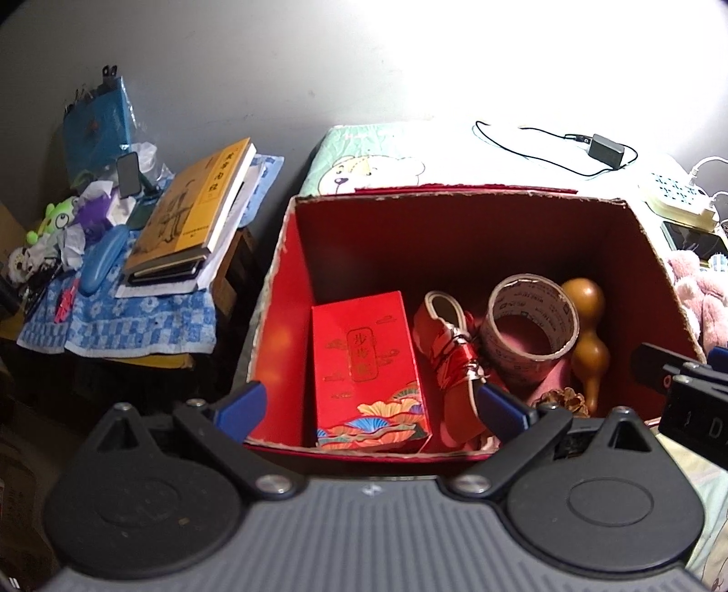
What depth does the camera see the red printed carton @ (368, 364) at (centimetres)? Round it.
About 26 centimeters
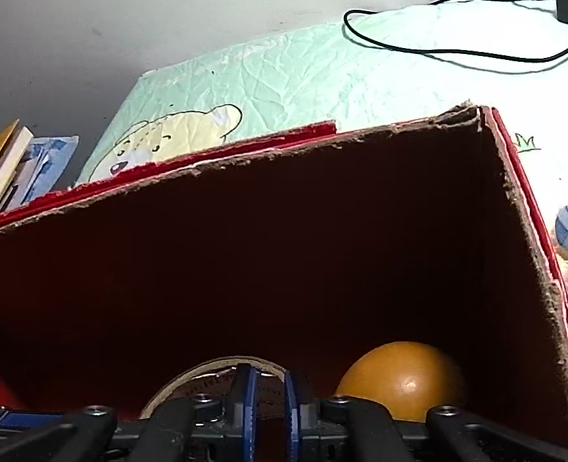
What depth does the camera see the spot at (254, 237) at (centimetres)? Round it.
About 19 centimeters
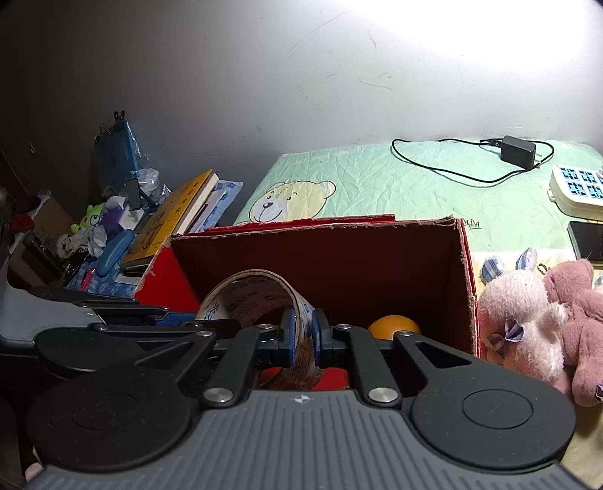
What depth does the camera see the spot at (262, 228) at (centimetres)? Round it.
About 25 centimeters
